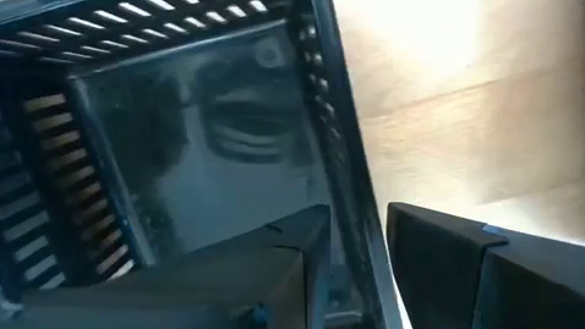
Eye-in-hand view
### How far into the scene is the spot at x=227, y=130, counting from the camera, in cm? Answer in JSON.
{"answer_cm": 15.7}

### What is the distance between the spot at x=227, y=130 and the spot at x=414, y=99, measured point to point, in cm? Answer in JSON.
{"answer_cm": 7.4}

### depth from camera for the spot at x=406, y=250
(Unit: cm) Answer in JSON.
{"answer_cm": 8.8}

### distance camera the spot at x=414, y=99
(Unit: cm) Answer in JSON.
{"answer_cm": 15.0}

